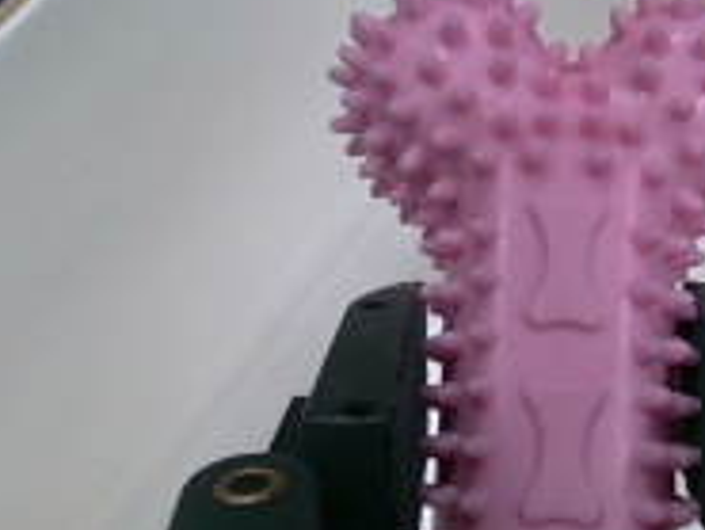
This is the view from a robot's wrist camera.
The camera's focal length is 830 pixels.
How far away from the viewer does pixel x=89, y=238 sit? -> 0.205 metres
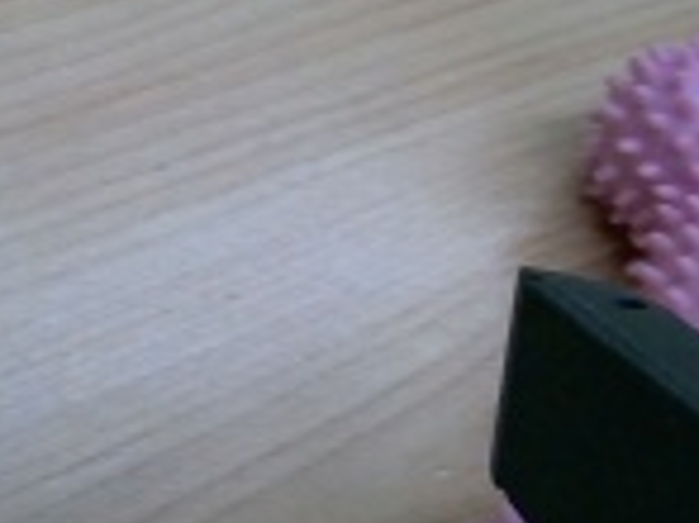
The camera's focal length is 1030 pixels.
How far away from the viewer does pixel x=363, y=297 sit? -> 0.172 metres
